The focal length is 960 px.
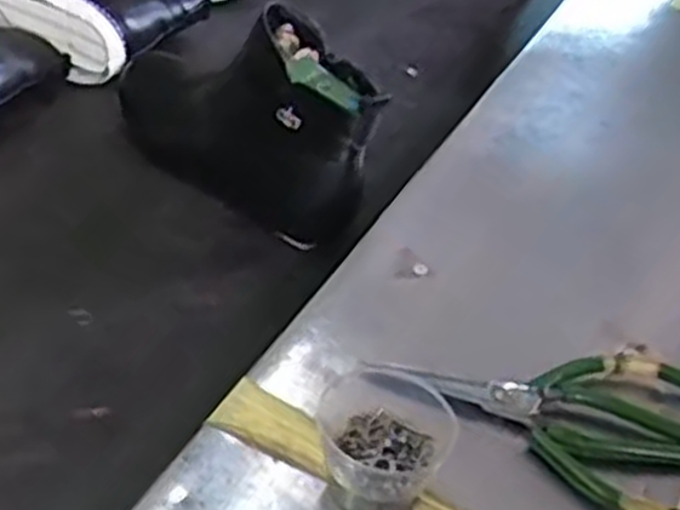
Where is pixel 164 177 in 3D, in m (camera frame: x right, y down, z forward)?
(-0.133, -0.059, 0.711)

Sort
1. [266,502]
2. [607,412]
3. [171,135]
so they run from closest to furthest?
[266,502] < [607,412] < [171,135]

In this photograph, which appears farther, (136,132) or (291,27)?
(136,132)

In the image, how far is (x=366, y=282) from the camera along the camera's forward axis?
0.594 m

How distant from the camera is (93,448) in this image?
0.532m

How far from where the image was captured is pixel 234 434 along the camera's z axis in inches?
19.67

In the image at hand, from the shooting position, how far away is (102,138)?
0.752m

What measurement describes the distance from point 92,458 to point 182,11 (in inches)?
17.66

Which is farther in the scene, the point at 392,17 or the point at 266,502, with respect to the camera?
the point at 392,17

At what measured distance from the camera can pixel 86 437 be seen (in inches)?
21.10

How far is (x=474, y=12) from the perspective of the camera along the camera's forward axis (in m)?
0.919

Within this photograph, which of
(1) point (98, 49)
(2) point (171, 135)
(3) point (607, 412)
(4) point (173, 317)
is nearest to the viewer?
(3) point (607, 412)

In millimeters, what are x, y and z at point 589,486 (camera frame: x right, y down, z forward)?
(119, 112, 492)

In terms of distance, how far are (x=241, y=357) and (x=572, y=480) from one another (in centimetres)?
20.0

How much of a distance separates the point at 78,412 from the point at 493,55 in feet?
1.768

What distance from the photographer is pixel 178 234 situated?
68.3 cm

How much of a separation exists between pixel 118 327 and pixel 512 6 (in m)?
0.531

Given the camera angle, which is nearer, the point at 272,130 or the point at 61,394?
the point at 61,394

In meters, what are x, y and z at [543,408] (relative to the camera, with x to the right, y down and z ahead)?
(0.105, 0.080, 0.525)

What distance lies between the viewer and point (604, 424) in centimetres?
52.3

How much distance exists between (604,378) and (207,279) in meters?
0.253

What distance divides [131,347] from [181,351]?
0.032 metres

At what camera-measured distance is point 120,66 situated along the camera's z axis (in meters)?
0.783
